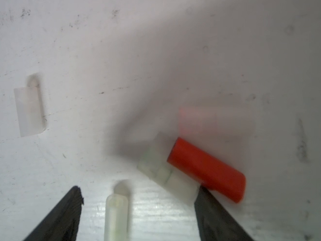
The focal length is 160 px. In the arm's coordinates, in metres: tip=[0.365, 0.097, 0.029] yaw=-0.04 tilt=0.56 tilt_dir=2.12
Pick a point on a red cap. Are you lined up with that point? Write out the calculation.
Red cap: pixel (206, 174)
Going straight down, the gripper lands at: (145, 180)
Offset right in the picture ≈ 0.037 m
Offset up in the picture ≈ 0.015 m
Picture right, in the arm's axes = (cos(yaw), sin(yaw)) = (cos(-0.04), sin(-0.04)) = (0.999, -0.040)
Picture up, in the arm's axes = (-sin(yaw), cos(yaw)) = (0.040, 0.999)
Move = offset right * picture right + offset up * picture up = 0.037 * (0.999, -0.040) + 0.015 * (0.040, 0.999) = (0.038, 0.014) m
Goal = tip + move = (0.365, 0.097) + (0.038, 0.014) = (0.403, 0.111) m
Length of the move = sqrt(0.038^2 + 0.014^2) = 0.040 m
Lined up (within 0.02 m)? 0.040 >= 0.02, so no
